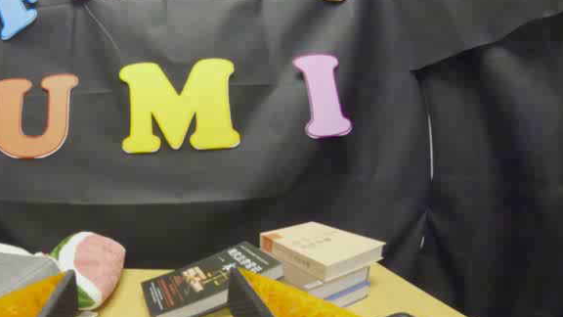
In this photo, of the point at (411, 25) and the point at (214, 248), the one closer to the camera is the point at (214, 248).
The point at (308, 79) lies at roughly 978 millimeters from the camera.
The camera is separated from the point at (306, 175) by 981 millimeters.
